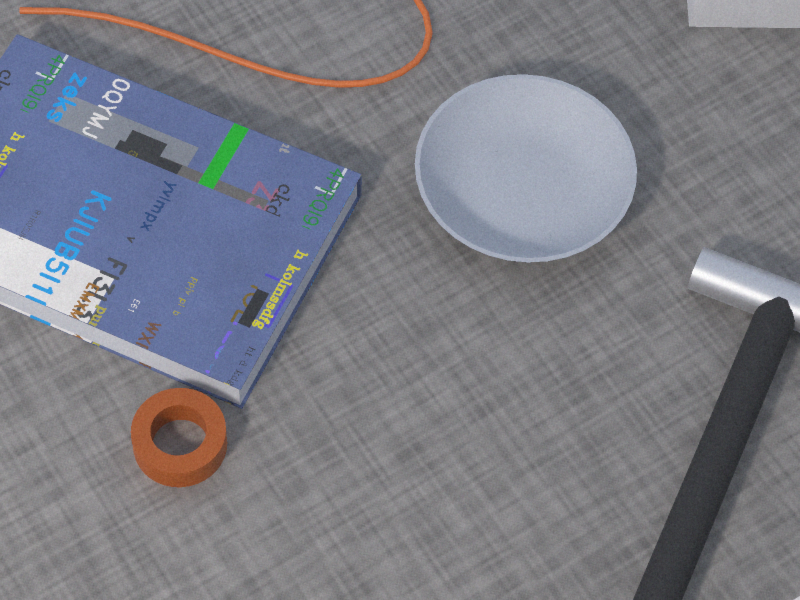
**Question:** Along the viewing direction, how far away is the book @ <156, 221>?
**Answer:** around 4.5 feet

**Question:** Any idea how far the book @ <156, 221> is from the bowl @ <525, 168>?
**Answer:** around 0.8 feet

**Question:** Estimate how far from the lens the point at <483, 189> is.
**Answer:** around 4.7 feet

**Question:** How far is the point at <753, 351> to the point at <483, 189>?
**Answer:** around 0.6 feet

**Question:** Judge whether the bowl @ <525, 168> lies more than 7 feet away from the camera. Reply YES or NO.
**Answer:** NO

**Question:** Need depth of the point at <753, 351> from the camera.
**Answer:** around 4.4 feet

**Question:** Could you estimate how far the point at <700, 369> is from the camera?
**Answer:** around 4.5 feet

